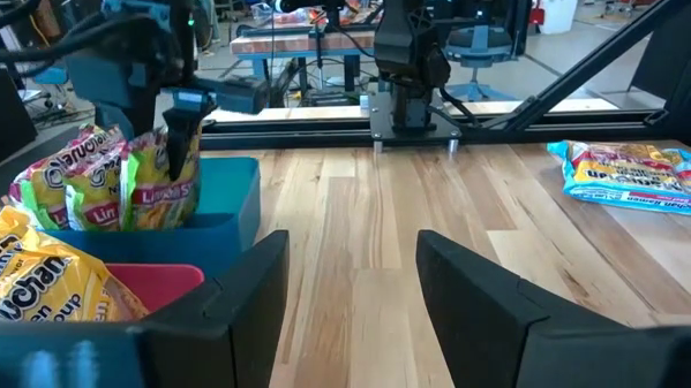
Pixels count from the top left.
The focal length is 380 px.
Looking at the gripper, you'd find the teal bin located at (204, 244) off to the left in this shot.
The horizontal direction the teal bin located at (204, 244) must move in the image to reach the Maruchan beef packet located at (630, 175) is right.
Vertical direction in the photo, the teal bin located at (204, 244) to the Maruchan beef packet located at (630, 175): up.
